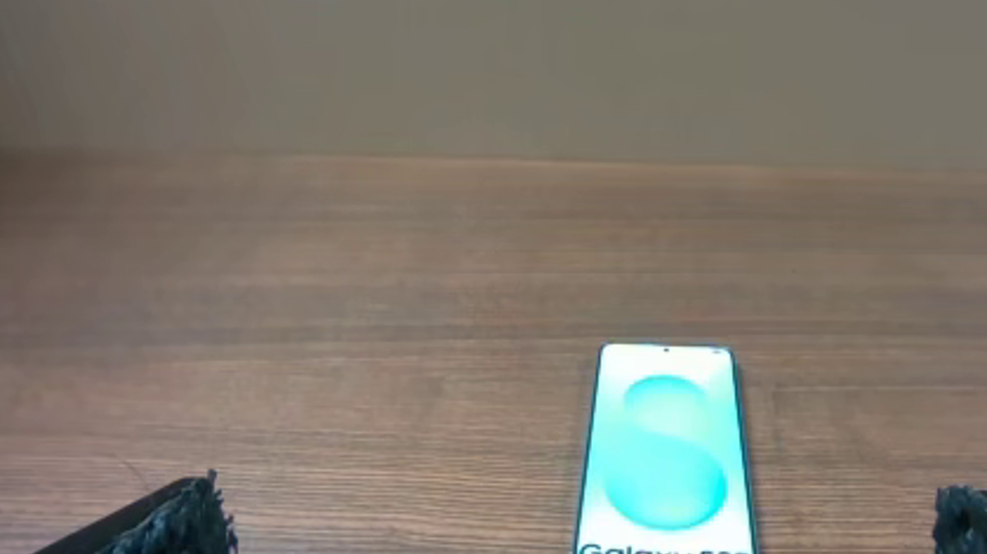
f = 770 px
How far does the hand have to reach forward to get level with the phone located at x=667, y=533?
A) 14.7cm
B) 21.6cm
A
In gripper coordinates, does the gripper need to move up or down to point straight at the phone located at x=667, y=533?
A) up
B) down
B
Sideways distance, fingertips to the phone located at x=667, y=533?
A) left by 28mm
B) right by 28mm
B
